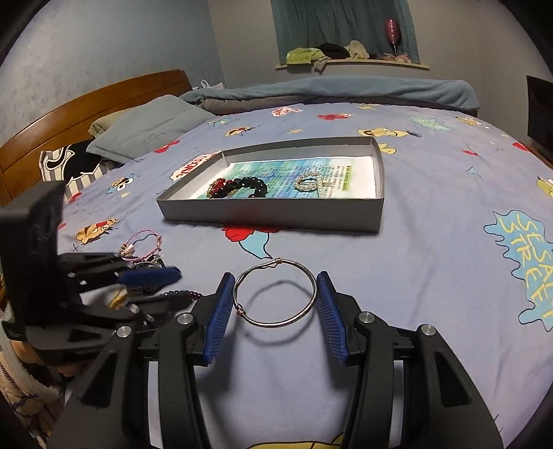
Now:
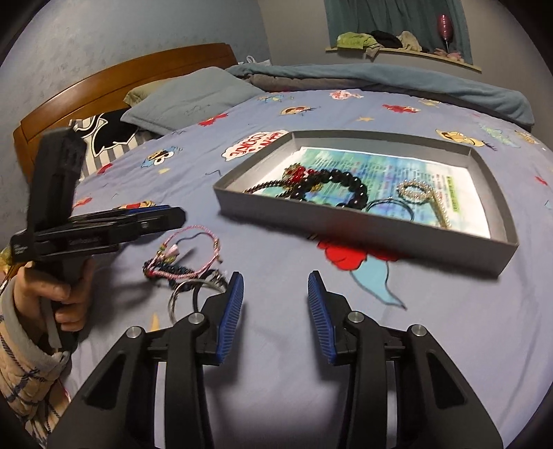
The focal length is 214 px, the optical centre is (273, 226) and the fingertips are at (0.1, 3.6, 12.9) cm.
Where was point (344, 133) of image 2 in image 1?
[263, 147]
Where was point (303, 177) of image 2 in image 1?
[221, 186]
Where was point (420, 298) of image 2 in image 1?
[289, 253]
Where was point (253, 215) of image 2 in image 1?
[184, 217]
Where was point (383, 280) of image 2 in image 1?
[263, 244]
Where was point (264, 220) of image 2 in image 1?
[192, 220]
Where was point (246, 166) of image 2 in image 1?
[183, 183]
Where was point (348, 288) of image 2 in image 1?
[236, 252]
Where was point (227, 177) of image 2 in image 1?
[168, 191]
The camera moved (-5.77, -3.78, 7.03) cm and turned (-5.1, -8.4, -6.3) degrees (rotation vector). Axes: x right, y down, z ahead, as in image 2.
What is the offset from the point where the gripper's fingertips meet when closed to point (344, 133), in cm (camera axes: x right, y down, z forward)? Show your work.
In image 1: (263, 147)
Lens distortion: too large to triangulate
Depth ≈ 28.7 cm
Right of the camera ≈ 10.6 cm
Down from the camera ≈ -14.0 cm
Offset = (right, down, depth) - fingertips = (10.6, -14.0, 28.7) - (0.1, 3.6, 12.9) = (10.5, -17.6, 15.8) cm
Between the fingers? no
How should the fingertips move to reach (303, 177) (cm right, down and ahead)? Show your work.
In image 1: (221, 186)
Lens distortion: too large to triangulate
Depth ≈ 25.0 cm
Right of the camera ≈ 3.7 cm
Down from the camera ≈ -6.0 cm
Offset = (right, down, depth) - fingertips = (3.7, -6.0, 25.0) - (0.1, 3.6, 12.9) = (3.6, -9.6, 12.1) cm
Between the fingers? no
